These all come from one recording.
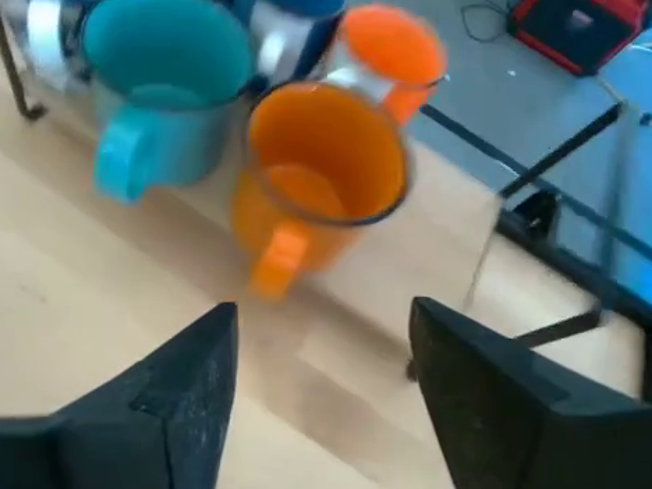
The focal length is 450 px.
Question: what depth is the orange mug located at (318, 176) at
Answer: 13.0 in

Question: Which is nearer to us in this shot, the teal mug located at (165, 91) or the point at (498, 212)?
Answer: The teal mug located at (165, 91)

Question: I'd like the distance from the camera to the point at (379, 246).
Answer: 14.6 in

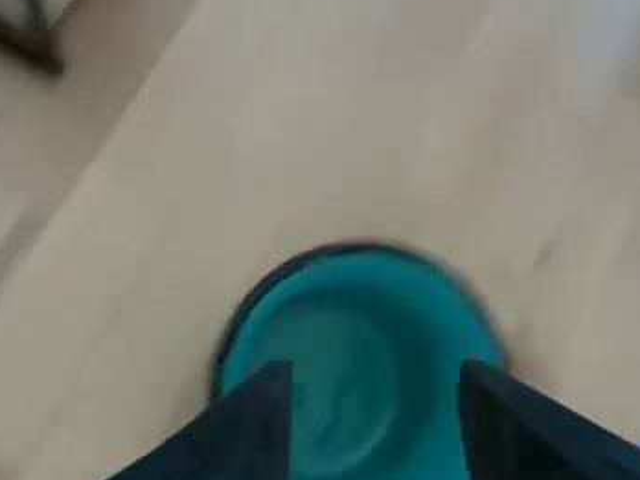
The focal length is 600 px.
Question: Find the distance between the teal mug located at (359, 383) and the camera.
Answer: 11.2 in

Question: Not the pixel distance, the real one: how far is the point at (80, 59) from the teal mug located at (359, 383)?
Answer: 8.3 in

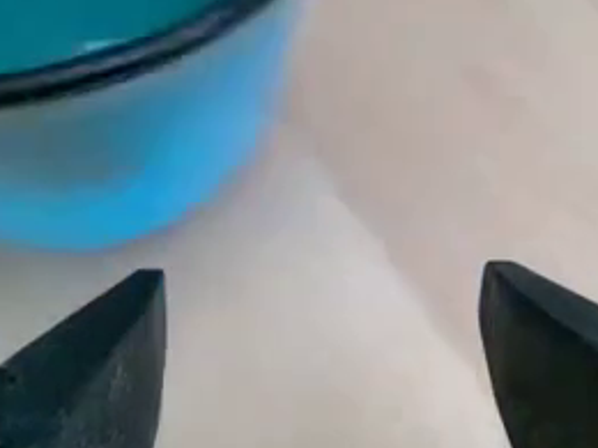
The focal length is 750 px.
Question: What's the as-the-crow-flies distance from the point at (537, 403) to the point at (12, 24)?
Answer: 5.6 in

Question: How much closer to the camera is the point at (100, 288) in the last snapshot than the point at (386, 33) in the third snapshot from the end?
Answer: 6.8 in

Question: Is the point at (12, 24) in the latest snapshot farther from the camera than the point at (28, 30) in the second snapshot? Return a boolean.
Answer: False

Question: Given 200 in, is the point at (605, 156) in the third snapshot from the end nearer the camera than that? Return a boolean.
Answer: True

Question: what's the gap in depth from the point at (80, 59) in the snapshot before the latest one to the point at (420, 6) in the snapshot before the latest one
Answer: 2.3 in

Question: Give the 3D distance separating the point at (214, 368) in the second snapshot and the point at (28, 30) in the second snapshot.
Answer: 6.7 in

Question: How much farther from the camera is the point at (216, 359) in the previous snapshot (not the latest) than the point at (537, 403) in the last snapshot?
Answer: 7.7 in

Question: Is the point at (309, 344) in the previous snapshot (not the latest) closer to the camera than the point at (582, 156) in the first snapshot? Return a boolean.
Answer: True

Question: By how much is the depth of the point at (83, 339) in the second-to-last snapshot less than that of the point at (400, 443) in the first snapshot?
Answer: 3.1 in

